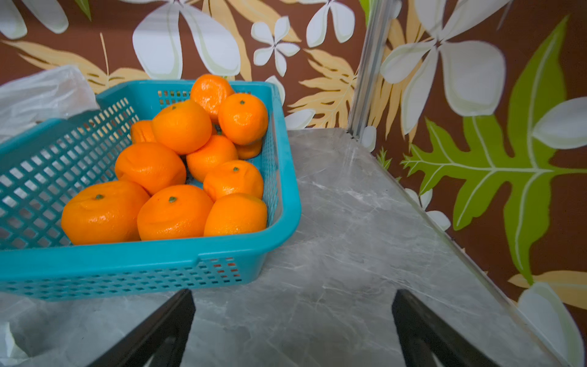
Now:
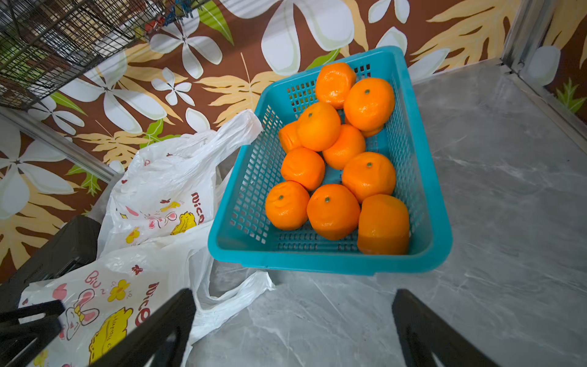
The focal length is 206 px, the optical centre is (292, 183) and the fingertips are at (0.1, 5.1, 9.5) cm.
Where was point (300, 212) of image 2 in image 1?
[128, 220]
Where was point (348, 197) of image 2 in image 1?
[202, 199]
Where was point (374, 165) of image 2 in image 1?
[240, 170]
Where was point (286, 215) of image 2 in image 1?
[99, 222]
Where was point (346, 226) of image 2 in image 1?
[192, 233]
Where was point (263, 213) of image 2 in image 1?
[57, 224]
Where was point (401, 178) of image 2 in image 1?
[268, 189]
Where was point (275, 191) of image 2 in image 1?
[92, 190]
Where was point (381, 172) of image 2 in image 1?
[247, 177]
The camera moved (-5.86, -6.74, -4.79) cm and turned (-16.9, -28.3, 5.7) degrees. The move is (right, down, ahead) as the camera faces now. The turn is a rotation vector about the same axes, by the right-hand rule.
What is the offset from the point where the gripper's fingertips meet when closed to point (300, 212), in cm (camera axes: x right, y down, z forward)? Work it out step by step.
Match in image 1: (128, 220)
Lens distortion: small
Corrected for the turn = (128, 220) rotated by (16.9, 28.3, -5.7) degrees = (257, 165)
Parallax in y = 165 - 212 = -47 px
Pixels from centre = 165 - 183 = -18 px
Depth = (focal length * move down - pixels from centre * move ahead) / parallax = (206 * (-6.74) - (-18) * (-4.79)) / (-47) = (-1388.44 - 86.22) / (-47) = -1474.66 / (-47) = 31.4 cm
Right of the camera: about 1.3 cm
Down from the camera: about 4.1 cm
Offset = (right, down, depth) - fingertips = (1.3, 4.1, 31.4) - (0.1, 5.1, 9.5) = (1.2, -1.0, 21.9) cm
If I closed now, would that point be between the fingertips? no
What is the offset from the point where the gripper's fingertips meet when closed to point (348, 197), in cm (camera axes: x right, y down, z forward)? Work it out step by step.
Match in image 1: (202, 199)
Lens distortion: small
Corrected for the turn = (202, 199) rotated by (16.9, 28.3, -5.7) degrees = (308, 141)
Parallax in y = 141 - 197 = -56 px
Pixels from centre = 141 - 183 = -42 px
Depth = (focal length * move down - pixels from centre * move ahead) / parallax = (206 * (-6.74) - (-42) * (-4.79)) / (-56) = (-1388.44 - 201.18) / (-56) = -1589.62 / (-56) = 28.4 cm
Right of the camera = (x - centre x) * depth / focal length = (348 - 292) * 28.4 / 206 = 7.7 cm
Down from the camera = (y - centre y) * depth / focal length = (197 - 183) * 28.4 / 206 = 1.9 cm
Offset = (right, down, depth) - fingertips = (7.7, 1.9, 28.4) - (0.1, 5.1, 9.5) = (7.6, -3.2, 18.9) cm
If I closed now, would that point be between the fingertips? no
